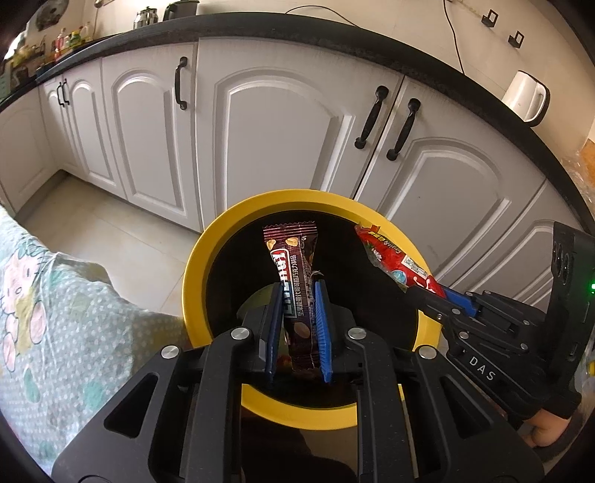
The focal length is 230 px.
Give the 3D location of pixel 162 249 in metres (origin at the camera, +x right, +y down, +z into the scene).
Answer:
(-0.513, 0.048, 0.766)

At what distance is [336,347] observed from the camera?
0.241ft

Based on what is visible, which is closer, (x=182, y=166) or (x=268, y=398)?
(x=268, y=398)

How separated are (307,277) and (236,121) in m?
0.407

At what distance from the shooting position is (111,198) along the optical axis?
82.7 centimetres

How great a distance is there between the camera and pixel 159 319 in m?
0.132

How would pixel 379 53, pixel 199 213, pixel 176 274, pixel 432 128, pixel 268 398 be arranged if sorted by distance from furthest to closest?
pixel 176 274 → pixel 199 213 → pixel 432 128 → pixel 379 53 → pixel 268 398

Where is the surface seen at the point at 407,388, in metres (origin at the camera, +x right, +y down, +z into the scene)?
(0.038, 0.053, 0.060)

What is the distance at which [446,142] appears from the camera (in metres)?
0.321

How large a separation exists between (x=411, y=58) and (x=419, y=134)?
139 millimetres

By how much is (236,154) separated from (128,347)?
0.450 metres

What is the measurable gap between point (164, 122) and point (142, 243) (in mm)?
522

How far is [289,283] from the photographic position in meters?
0.124

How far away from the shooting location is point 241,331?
0.078 metres

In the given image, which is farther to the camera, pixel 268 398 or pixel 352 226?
pixel 352 226

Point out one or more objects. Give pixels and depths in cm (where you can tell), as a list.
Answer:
- dark speckled countertop (335, 35)
- crinkled red snack packet (394, 260): 17.7 cm
- trash bin (193, 282): 18.8 cm
- soft cloth (56, 297)

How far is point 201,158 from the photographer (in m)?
0.500

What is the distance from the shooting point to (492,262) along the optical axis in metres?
0.456
